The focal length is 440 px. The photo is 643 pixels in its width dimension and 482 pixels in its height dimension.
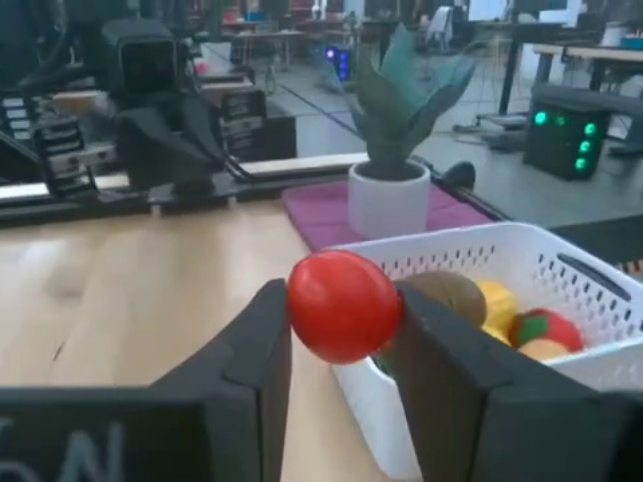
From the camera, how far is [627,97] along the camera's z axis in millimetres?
2995

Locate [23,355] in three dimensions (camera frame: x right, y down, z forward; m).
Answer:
(-0.249, 0.096, 0.347)

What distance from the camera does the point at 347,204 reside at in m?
0.610

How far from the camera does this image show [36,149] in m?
0.539

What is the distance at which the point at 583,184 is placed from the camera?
10.140ft

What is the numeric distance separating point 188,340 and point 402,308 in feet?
1.018

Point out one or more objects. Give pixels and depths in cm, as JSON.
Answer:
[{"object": "red tomato-like fruit", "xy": [342, 307], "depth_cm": 9.4}]

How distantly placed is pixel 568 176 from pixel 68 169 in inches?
132.81

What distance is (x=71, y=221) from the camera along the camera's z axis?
1.901ft

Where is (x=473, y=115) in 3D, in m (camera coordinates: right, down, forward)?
(1.418, -1.175, 4.138)

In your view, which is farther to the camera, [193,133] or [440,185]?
[440,185]

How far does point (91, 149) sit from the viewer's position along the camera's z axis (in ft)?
1.843

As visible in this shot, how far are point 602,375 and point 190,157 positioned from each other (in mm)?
300

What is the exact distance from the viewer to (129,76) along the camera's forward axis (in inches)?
13.96

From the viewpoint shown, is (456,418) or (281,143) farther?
(281,143)

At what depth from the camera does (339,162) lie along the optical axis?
0.732 meters

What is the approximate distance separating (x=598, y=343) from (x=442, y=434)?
303 millimetres

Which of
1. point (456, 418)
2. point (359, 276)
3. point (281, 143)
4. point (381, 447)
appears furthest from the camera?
point (281, 143)
